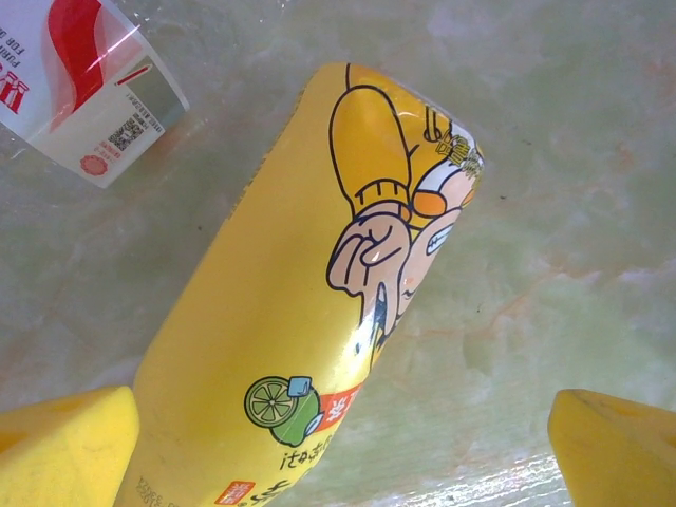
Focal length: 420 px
Find a red-white labelled bottle. Give the pixel, then the depth in cm.
(90, 89), 13 cm
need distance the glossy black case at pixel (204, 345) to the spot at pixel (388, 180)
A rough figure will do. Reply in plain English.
The camera can't see the glossy black case from here.
please estimate depth for the spot at pixel (94, 436)
A rough figure will do. Reply in plain English.
The z-distance from the camera to the spot at pixel (94, 436) is 8 cm.
